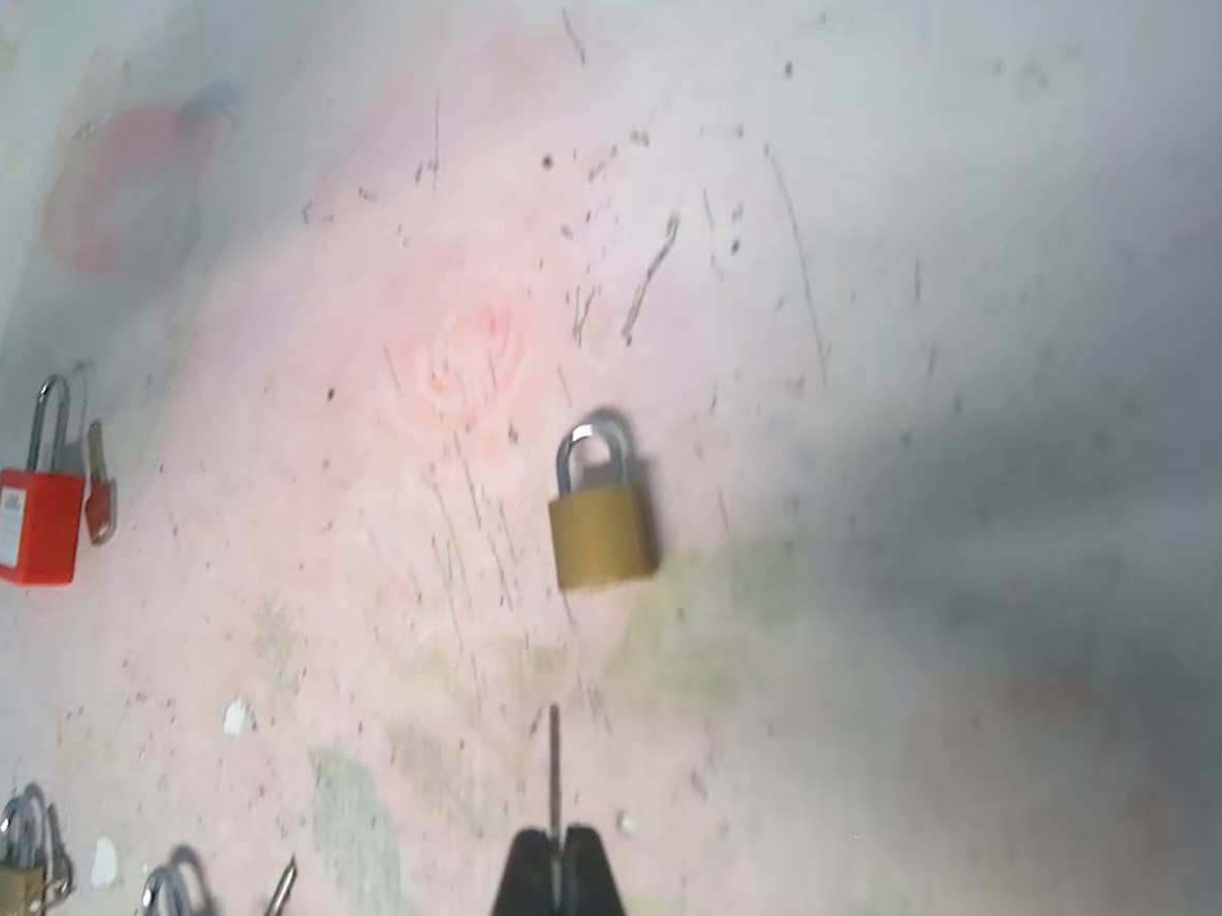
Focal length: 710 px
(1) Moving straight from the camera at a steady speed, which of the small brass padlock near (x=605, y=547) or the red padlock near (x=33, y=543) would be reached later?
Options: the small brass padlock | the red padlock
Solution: the red padlock
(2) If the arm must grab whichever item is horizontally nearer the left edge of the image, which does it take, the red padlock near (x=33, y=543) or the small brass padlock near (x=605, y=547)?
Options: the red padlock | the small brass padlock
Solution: the red padlock
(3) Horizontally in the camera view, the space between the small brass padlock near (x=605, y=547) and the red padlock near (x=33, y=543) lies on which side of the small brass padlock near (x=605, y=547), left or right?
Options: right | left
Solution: left
